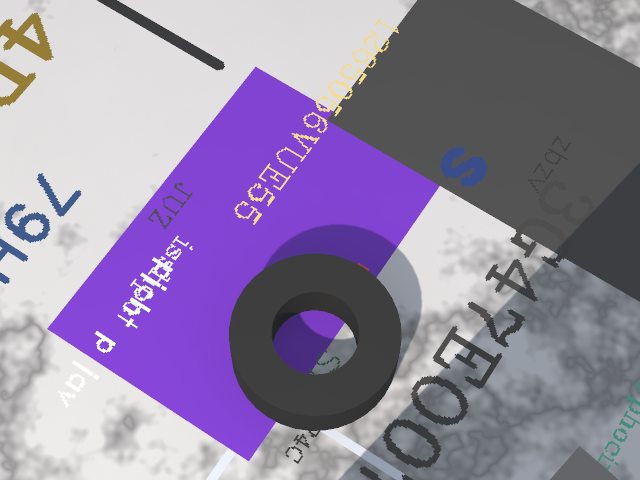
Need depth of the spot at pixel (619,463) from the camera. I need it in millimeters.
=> about 476 millimeters
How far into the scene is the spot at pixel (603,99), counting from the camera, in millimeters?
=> about 540 millimeters
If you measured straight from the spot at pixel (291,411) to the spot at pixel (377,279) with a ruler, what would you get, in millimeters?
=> about 60 millimeters
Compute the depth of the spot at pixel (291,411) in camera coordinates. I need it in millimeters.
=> about 462 millimeters
